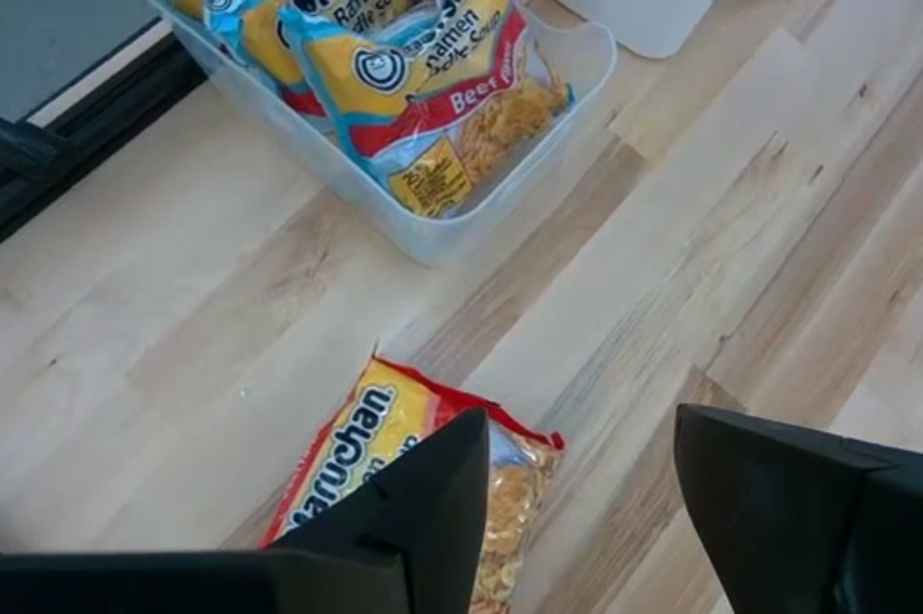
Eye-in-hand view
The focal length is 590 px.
Input: What distance along the pointing axis separates the jaws from the red Maruchan packet at pixel <369, 436> in millimeters?
Output: approx. 147 mm
Input: How far left/right must the TCP travel to sit in line with the red Maruchan packet at pixel <369, 436> in millimeters?
Output: left by 85 mm
